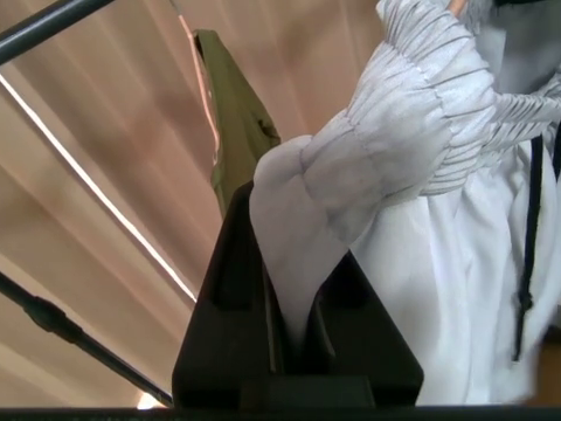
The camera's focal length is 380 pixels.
How much more distant than pixel (63, 295) is pixel (156, 349)? Give it in centimetres. Answer in JSON.
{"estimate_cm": 23.4}

Report the point-to-point distance between pixel (156, 349) and pixel (178, 40). Give it in centimetres. Answer in JSON.
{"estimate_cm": 80.6}

Pixel (142, 25) is it farther from camera than pixel (143, 294)? Answer in JSON.
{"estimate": false}

If I drew a straight line from pixel (143, 294) to pixel (63, 295), how long would it be? Give it in centimetres. Answer in JSON.
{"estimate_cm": 18.4}

Looking at this photo, what's the depth of pixel (178, 40)? Give it in centimetres. Answer in JSON.
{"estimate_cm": 65.6}

